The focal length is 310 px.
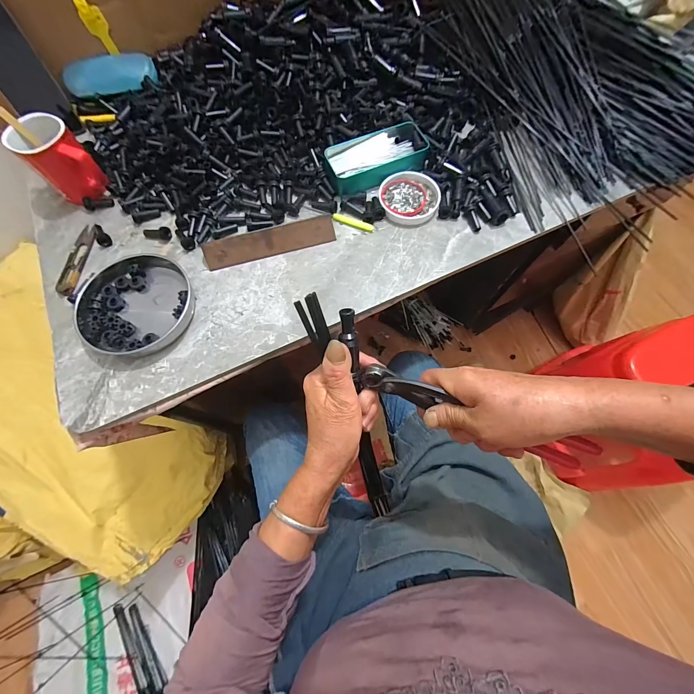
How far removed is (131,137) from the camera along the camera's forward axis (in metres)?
0.50

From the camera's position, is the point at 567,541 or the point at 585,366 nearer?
the point at 585,366

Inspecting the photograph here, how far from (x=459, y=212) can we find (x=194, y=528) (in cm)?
119.2

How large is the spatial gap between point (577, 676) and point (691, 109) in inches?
28.42

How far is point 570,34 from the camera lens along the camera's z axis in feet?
1.70

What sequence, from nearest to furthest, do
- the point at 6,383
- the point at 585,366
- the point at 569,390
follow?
the point at 569,390, the point at 6,383, the point at 585,366

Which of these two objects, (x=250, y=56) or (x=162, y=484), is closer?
(x=250, y=56)

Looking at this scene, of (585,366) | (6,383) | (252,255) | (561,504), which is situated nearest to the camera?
(252,255)

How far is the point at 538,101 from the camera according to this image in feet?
1.68

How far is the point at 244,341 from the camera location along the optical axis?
40.1 cm

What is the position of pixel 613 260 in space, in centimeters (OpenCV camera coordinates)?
(78.1, -25.4, 91.4)

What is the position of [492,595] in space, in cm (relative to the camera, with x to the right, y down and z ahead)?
(11.7, 20.1, 25.2)

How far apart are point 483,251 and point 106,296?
1.709 ft

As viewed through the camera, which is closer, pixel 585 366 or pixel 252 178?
pixel 252 178

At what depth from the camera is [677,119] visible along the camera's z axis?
47.2 centimetres

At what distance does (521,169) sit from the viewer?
49.2 cm

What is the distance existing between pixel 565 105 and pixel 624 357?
550 mm

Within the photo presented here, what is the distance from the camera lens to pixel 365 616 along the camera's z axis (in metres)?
0.27

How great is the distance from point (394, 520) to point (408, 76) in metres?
0.72

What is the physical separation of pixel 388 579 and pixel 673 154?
0.72 meters

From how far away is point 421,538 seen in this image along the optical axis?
0.37 m

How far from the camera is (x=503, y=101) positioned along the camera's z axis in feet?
1.71

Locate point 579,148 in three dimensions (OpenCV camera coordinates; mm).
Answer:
(370, -315, 494)
